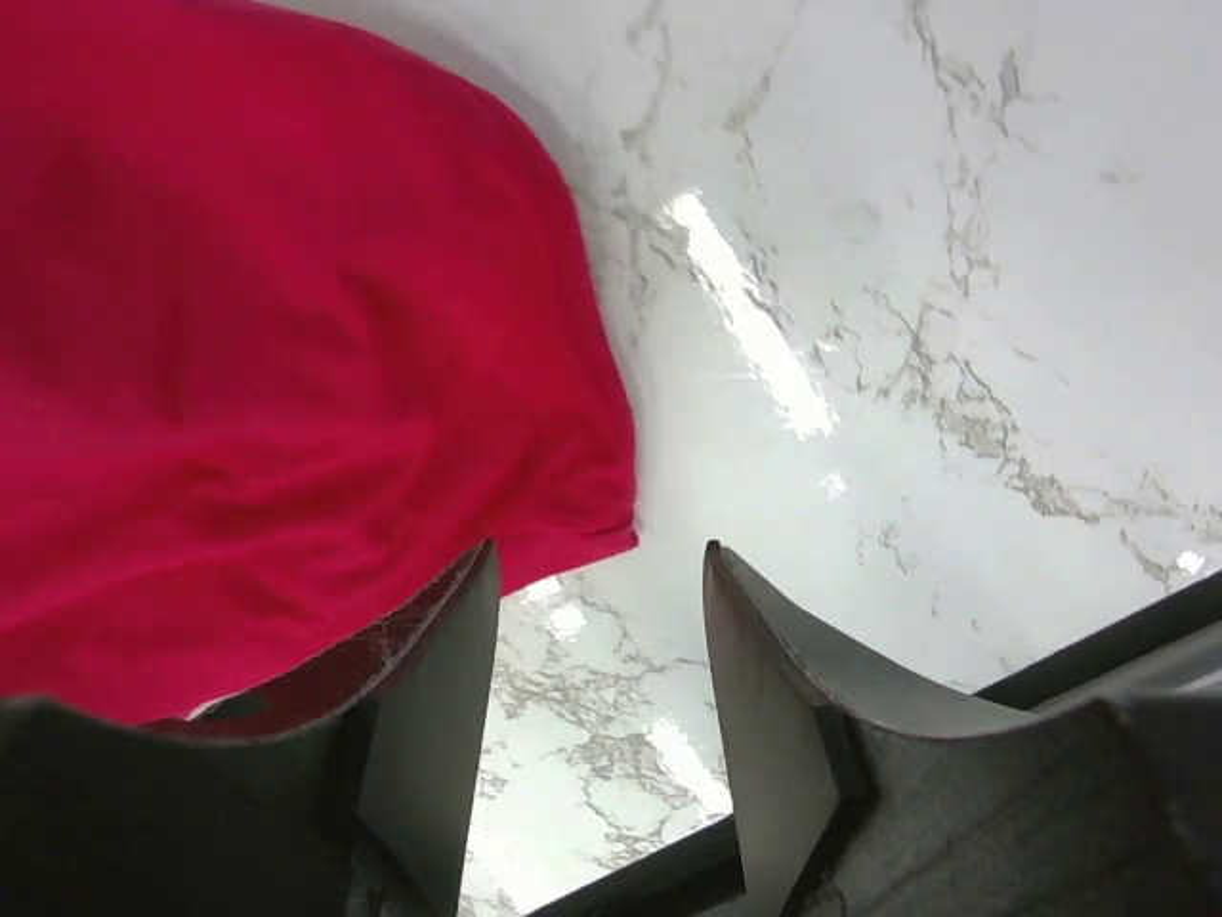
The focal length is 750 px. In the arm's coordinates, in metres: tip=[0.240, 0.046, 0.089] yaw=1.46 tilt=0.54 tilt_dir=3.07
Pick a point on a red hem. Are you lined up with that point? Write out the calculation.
Red hem: at (623, 539)
Where the gripper would land: (605, 456)
Offset right in the picture ~ 0.005 m
Offset up in the picture ~ -0.029 m
Picture right, in the arm's axes = (cos(yaw), sin(yaw)) = (cos(1.46), sin(1.46)) = (0.111, 0.994)
Picture up, in the arm's axes = (-sin(yaw), cos(yaw)) = (-0.994, 0.111)
Move = offset right * picture right + offset up * picture up = 0.005 * (0.111, 0.994) + (-0.029) * (-0.994, 0.111) = (0.029, 0.002) m
Goal = tip + move = (0.240, 0.046) + (0.029, 0.002) = (0.269, 0.048) m
Length of the move = sqrt(0.029**2 + 0.002**2) = 0.029 m
Lined up (within 0.02 m)? 0.029 >= 0.02, so no
